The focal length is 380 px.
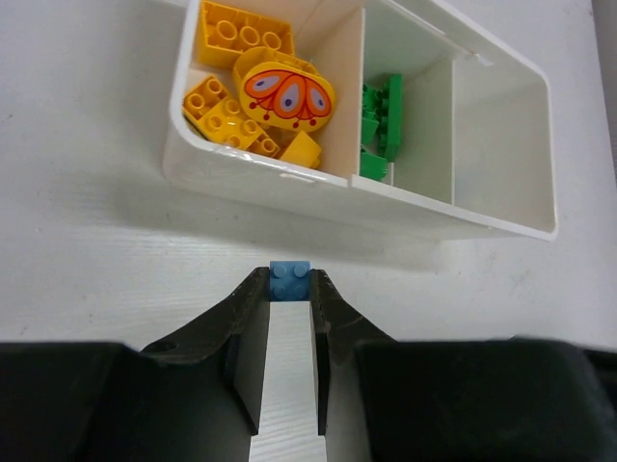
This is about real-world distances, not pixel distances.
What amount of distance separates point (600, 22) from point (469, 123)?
526 millimetres

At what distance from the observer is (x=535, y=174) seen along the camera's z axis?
300mm

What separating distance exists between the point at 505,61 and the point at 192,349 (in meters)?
0.317

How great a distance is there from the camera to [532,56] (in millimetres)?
498

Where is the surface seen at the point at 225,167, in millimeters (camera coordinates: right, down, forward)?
(-39, -31, 172)

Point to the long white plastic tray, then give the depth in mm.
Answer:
(270, 183), 193 mm

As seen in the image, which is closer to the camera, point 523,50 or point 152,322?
point 152,322

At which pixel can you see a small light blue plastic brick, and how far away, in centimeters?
(289, 278), 15.0 centimeters

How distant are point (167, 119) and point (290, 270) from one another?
146 mm

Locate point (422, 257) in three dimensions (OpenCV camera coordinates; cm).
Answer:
(10.1, 1.9, 34.0)

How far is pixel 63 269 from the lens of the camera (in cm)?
19.7

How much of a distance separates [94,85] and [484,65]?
0.276 metres

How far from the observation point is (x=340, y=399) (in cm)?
5.2

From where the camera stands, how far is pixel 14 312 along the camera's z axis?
0.604 feet

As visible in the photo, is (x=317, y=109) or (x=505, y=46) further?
(x=505, y=46)

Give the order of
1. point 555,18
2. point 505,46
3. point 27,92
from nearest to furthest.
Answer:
1. point 27,92
2. point 505,46
3. point 555,18

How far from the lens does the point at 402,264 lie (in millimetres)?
325

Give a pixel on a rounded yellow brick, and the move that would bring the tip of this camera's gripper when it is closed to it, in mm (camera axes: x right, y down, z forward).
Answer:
(287, 94), offset (-8, -104, 83)

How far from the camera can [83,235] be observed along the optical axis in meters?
0.203

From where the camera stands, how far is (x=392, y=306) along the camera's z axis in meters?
0.314
